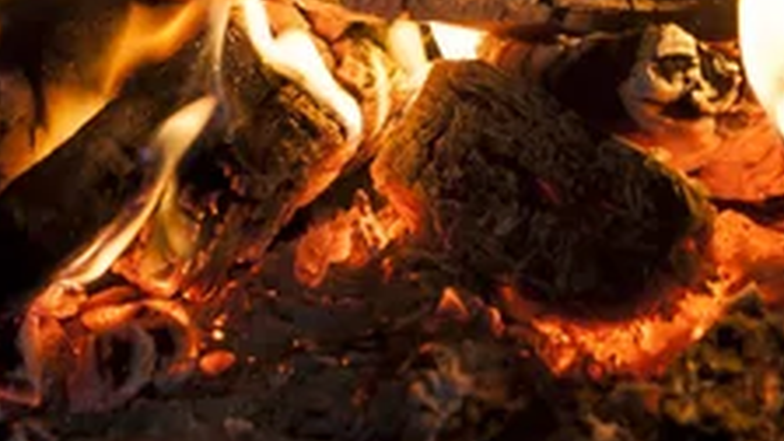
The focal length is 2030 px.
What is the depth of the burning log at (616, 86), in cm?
276.8
